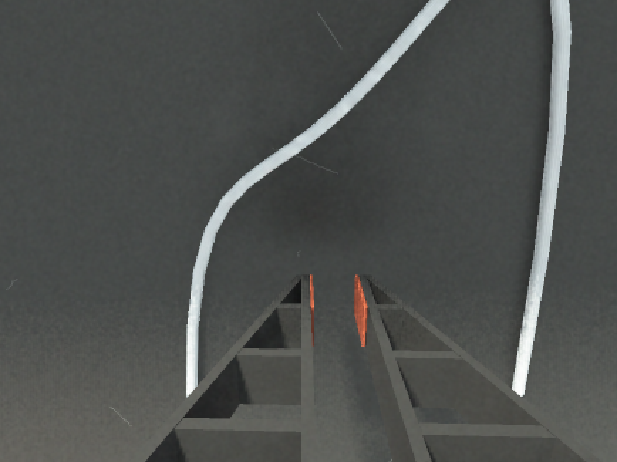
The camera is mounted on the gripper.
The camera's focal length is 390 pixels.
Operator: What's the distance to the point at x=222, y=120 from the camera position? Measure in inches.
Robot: 5 in.
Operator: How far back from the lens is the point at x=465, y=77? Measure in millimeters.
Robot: 133 mm.
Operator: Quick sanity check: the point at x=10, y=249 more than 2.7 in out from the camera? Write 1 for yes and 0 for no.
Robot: 1
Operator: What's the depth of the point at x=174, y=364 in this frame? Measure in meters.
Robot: 0.17 m.
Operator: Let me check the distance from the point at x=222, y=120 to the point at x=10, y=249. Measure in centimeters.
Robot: 10 cm.
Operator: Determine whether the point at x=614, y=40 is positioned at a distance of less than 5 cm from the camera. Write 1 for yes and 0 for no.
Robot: 0
